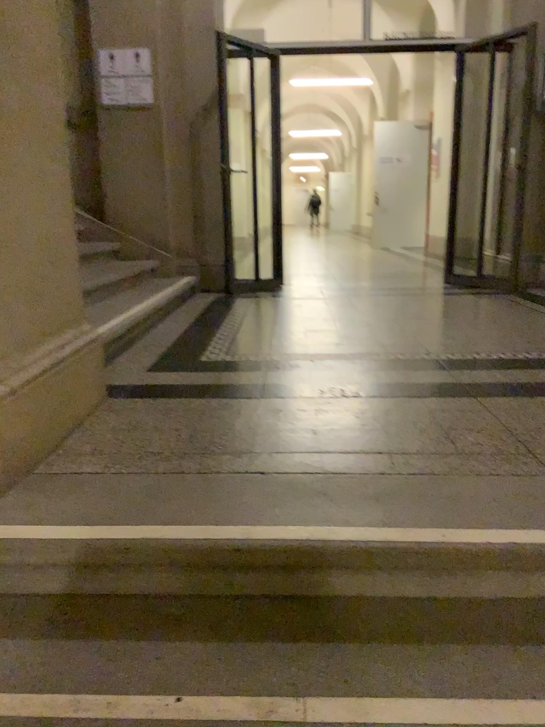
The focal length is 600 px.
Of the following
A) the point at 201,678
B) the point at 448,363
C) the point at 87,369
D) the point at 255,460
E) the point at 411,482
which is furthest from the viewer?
the point at 448,363

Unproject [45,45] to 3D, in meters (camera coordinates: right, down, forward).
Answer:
(-0.70, -0.95, 1.85)

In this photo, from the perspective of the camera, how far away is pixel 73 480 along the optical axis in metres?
1.60

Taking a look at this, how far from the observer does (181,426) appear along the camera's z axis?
6.49 feet

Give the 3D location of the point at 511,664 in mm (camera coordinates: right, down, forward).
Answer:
(451, 582, 1135)

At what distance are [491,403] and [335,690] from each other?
1337 mm

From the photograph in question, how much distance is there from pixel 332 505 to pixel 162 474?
1.56 feet

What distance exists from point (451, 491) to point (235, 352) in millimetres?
1723

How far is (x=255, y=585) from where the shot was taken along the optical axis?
136 centimetres

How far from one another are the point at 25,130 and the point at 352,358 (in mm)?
1727

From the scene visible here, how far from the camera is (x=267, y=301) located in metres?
4.58

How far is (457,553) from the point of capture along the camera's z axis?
4.17 ft

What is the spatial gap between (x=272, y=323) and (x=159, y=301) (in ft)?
2.68

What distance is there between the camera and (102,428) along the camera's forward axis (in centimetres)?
197

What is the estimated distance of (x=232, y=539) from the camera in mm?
1289

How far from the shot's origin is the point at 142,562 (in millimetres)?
1331

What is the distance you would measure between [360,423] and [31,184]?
1.24 metres

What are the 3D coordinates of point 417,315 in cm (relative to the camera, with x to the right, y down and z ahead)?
(94, -26, 390)

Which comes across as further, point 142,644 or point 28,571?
point 28,571

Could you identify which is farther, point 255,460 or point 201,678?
point 255,460

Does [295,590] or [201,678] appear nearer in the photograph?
[201,678]

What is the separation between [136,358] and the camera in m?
2.99

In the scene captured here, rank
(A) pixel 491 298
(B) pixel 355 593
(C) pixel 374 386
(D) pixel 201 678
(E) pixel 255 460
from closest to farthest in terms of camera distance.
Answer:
1. (D) pixel 201 678
2. (B) pixel 355 593
3. (E) pixel 255 460
4. (C) pixel 374 386
5. (A) pixel 491 298
